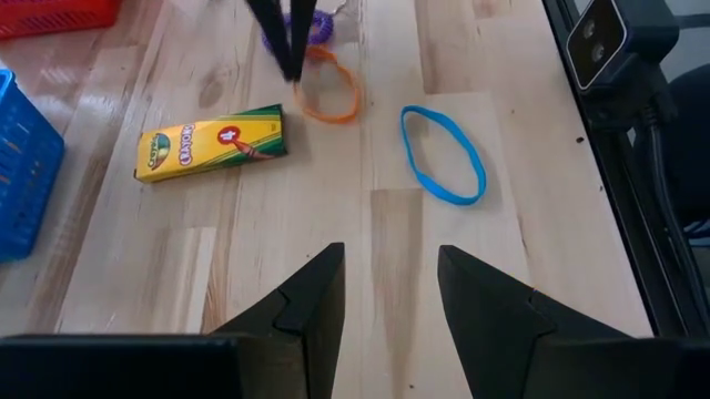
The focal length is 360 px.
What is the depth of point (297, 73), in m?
0.243
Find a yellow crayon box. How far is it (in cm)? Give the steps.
Pixel: (237, 139)
Edge pixels: (138, 160), (282, 129)
Size in pixels = √((282 − 138)² + (160 − 129)²) = 147 px
True size ≈ 9.6 cm
Distance = focal length × true size ÷ size in pixels = 360 × 9.6 ÷ 147 = 23.5 cm
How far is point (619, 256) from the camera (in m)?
0.186
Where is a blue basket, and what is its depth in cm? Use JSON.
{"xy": [30, 140], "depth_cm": 22.5}
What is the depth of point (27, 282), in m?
0.217
